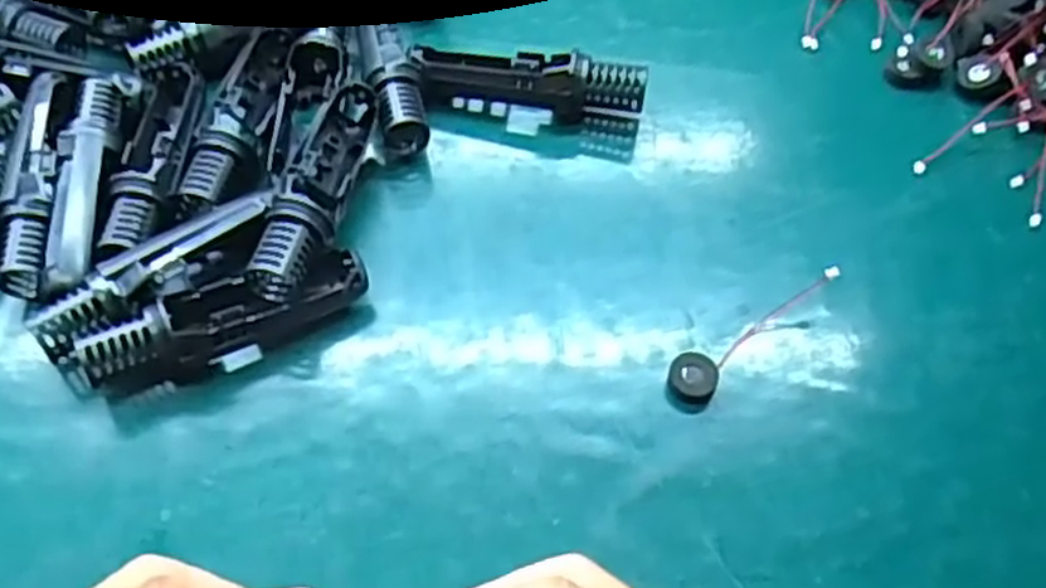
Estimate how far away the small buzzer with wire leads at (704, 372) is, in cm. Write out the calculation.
Edges: (668, 401), (837, 265)
True span ≈ 9.5 cm
Span in pixels = √((837 - 668)² + (401 - 265)²) = 217 px
Focal length ≈ 970 px
Distance from the camera = focal length × true span / span in pixels = 970 × 9.5 / 217 = 42.5 cm
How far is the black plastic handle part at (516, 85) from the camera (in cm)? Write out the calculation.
Edges: (422, 83), (645, 92)
True span ≈ 11.3 cm
Span in pixels = √((645 - 422)² + (92 - 83)²) = 223 px
Distance from the camera = focal length × true span / span in pixels = 970 × 11.3 / 223 = 49.2 cm
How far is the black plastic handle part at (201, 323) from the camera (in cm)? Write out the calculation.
Edges: (77, 379), (366, 271)
True span ≈ 13.2 cm
Span in pixels = √((366 - 77)² + (379 - 271)²) = 309 px
Distance from the camera = focal length × true span / span in pixels = 970 × 13.2 / 309 = 41.4 cm
